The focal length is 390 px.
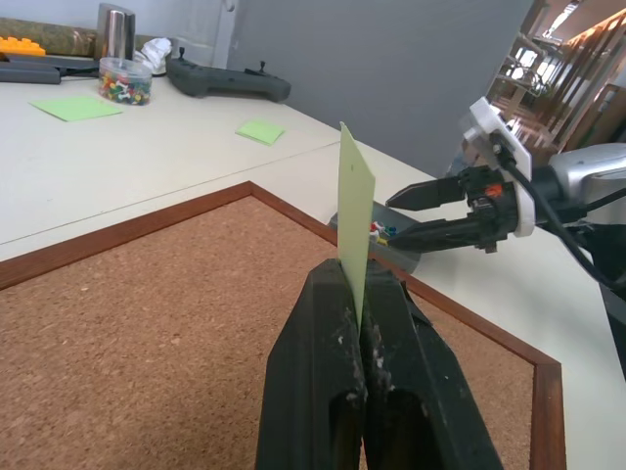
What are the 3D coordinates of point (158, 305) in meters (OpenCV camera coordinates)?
(-0.083, 0.036, 0.205)

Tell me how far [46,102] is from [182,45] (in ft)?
1.110

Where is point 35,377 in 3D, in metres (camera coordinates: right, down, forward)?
(-0.114, 0.057, 0.155)

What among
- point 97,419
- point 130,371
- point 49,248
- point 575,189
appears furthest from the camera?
point 575,189

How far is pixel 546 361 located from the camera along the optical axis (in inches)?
10.56

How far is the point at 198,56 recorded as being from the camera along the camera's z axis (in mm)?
702

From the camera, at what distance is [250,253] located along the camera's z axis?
0.270 m

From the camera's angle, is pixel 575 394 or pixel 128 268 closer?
pixel 128 268

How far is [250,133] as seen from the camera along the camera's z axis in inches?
20.42

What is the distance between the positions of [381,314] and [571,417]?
25.9 centimetres

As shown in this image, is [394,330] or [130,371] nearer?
[394,330]

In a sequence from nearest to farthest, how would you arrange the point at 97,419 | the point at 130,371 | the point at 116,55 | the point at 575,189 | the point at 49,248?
the point at 97,419
the point at 130,371
the point at 49,248
the point at 575,189
the point at 116,55

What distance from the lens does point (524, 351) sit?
10.67 inches

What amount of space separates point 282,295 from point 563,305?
0.993 ft

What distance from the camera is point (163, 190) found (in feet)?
1.078

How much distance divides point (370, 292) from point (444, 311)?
0.760ft

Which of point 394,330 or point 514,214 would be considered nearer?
point 394,330

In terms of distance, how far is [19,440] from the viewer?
0.445 feet

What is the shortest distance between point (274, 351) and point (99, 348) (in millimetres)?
145

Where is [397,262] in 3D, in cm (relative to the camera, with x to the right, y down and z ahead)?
(7.3, 2.1, 33.2)

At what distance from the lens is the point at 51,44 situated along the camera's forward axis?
1.696 ft

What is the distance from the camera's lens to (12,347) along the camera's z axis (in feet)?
0.531

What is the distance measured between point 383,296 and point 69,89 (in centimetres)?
53.7
